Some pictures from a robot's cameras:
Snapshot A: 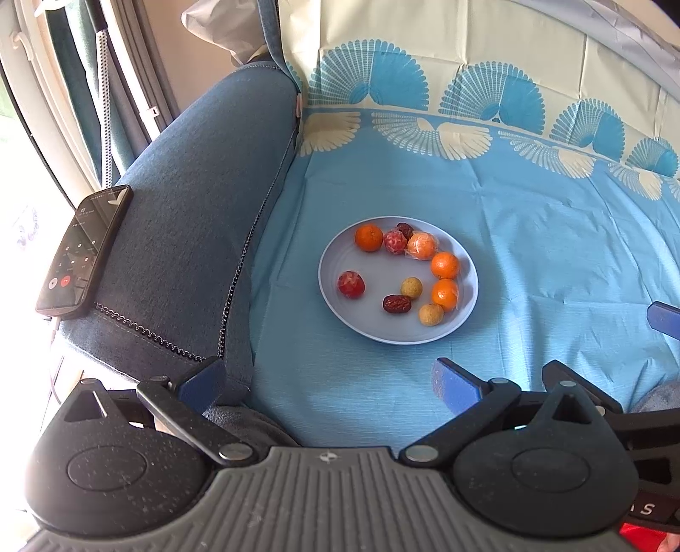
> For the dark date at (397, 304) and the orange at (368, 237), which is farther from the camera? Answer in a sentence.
Comparing the orange at (368, 237) and the dark date at (397, 304), the more distant object is the orange.
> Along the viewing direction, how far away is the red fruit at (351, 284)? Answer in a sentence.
The red fruit at (351, 284) sits 36.9cm from the camera.
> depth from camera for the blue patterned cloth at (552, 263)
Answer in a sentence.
Seen from the camera, the blue patterned cloth at (552, 263) lies at a depth of 39.3cm.
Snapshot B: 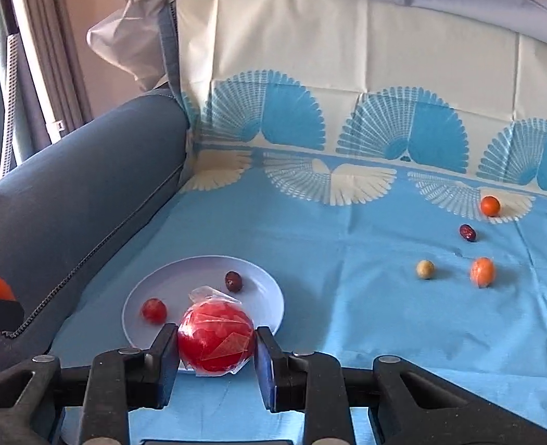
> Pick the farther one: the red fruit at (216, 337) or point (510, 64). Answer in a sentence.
Of the red fruit at (216, 337) and point (510, 64), the one farther from the camera is point (510, 64).
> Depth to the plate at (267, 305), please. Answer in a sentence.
The camera depth at the plate at (267, 305) is 47.8cm.
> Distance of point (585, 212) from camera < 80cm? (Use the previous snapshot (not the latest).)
Yes
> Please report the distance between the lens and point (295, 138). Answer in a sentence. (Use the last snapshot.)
The distance from the camera to point (295, 138) comes out to 79.3cm.
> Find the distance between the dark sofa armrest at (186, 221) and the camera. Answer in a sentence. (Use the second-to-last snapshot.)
Seen from the camera, the dark sofa armrest at (186, 221) lies at a depth of 29.6cm.
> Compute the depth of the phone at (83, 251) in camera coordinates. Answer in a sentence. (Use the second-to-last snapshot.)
The phone at (83, 251) has a depth from the camera of 23.2cm.
